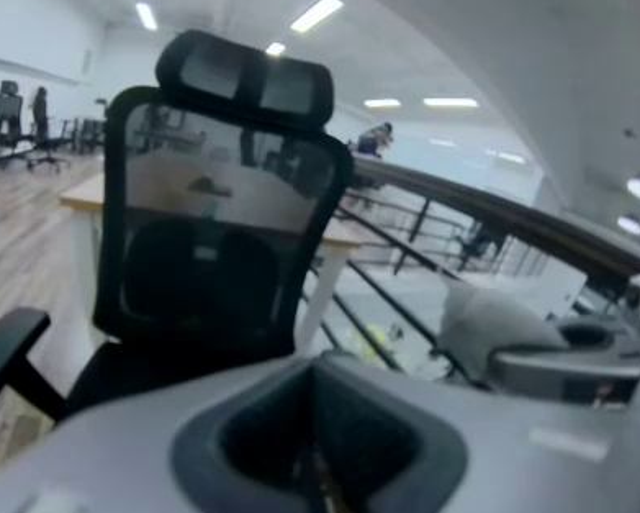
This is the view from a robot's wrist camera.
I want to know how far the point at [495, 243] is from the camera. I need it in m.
3.899 meters

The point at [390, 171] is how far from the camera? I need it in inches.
30.4 inches

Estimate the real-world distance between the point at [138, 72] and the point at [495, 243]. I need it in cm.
800.0 centimeters

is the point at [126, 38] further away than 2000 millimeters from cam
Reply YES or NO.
YES

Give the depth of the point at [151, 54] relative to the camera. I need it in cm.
368.3 centimeters

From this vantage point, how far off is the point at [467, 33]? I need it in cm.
128.2 centimeters

